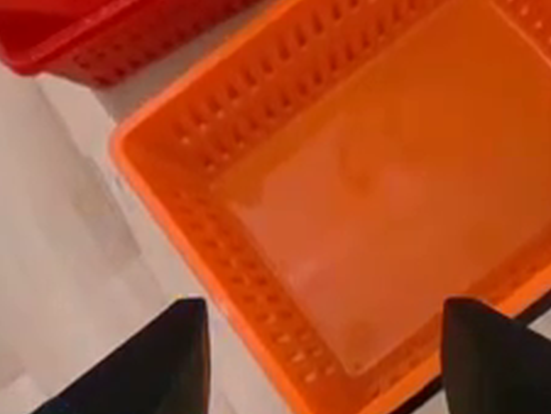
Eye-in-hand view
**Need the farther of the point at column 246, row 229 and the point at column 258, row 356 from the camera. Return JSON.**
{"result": "point at column 246, row 229"}

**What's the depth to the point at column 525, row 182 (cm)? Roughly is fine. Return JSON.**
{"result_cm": 28}

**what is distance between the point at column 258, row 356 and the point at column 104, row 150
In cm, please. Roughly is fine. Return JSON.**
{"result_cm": 29}

